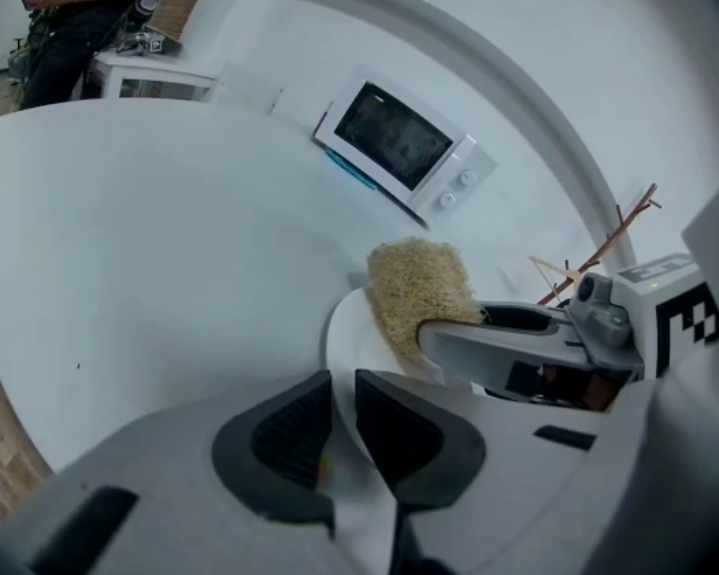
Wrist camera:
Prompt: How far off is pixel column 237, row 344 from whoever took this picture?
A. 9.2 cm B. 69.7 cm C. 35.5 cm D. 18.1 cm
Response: A

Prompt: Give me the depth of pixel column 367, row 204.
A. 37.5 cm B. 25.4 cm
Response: A

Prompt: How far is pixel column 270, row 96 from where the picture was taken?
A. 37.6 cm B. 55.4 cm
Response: B

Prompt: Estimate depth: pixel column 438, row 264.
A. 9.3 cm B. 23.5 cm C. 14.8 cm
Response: C

